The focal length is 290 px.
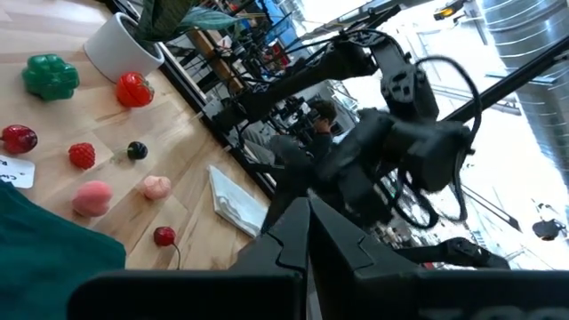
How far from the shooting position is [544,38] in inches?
73.34

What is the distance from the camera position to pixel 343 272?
0.065 metres

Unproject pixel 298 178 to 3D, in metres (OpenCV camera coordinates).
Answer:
(0.015, 0.019, 0.355)

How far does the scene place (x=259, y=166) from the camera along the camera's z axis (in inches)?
32.02

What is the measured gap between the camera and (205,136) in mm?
689

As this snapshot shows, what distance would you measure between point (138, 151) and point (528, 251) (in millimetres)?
4292

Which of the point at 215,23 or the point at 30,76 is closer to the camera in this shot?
the point at 30,76

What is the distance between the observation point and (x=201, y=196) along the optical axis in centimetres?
49.0

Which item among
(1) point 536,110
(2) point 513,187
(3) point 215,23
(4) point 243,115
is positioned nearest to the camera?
(3) point 215,23

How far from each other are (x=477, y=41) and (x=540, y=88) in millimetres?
978

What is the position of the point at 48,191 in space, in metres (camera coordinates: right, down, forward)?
(-0.211, 0.025, 0.252)

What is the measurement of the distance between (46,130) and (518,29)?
8.638ft

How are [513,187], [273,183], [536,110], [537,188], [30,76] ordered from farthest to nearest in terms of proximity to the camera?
[513,187] > [537,188] > [536,110] > [273,183] > [30,76]

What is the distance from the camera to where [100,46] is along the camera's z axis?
0.440m

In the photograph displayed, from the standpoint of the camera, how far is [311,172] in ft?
1.152

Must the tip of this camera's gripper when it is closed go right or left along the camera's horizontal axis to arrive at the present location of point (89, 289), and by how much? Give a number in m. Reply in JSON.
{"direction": "left", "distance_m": 0.034}

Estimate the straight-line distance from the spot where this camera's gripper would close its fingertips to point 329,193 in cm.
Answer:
23.0

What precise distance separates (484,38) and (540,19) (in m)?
1.033

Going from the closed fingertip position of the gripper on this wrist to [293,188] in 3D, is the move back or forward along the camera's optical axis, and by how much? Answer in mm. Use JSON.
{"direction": "forward", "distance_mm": 244}

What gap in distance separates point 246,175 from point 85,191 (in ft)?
1.714

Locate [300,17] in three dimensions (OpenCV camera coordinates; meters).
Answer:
(0.212, -2.097, 4.132)

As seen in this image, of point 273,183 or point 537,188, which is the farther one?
point 537,188

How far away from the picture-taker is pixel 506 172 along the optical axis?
126.47 inches

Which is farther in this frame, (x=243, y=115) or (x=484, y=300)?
(x=243, y=115)

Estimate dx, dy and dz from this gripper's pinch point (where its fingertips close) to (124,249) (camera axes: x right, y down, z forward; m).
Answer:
(-0.162, 0.062, 0.157)

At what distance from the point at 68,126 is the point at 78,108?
44 millimetres

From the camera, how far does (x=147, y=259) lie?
30.4 centimetres
